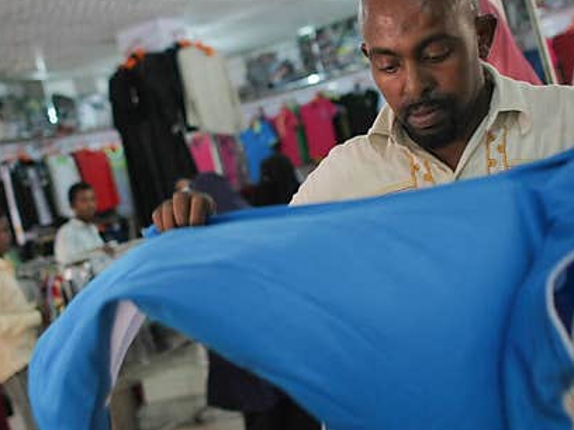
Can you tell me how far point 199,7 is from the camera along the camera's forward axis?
10.6 meters

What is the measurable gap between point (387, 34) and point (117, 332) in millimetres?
702

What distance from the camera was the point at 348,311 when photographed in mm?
956

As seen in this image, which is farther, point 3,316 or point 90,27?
point 90,27

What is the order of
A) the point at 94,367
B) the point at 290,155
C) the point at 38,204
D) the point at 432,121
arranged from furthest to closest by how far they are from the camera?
the point at 290,155, the point at 38,204, the point at 432,121, the point at 94,367

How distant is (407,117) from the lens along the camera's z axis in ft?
5.43

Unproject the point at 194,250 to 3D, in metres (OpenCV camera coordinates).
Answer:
(-0.11, 0.04, 1.12)

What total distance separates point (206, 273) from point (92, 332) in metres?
0.18

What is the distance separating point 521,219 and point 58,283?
209 inches

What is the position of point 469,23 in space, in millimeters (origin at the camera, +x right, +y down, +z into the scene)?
(317, -333, 1616)

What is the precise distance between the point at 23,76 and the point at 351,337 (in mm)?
11578

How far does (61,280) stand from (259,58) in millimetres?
8431

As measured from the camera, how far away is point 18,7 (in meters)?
8.72

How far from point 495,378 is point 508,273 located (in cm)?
13

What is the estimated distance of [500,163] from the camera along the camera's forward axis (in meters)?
1.68

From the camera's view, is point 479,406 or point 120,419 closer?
point 479,406

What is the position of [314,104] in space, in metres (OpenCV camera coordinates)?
(0.35, -1.43, 11.94)

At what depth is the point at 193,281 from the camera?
1044mm

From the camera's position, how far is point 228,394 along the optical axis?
5.24 meters

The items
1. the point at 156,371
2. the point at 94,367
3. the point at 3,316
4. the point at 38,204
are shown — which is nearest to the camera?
the point at 94,367

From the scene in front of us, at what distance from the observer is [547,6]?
11.8 m

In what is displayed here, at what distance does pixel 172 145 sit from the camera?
8512 mm

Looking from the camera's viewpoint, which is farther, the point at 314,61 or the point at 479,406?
the point at 314,61
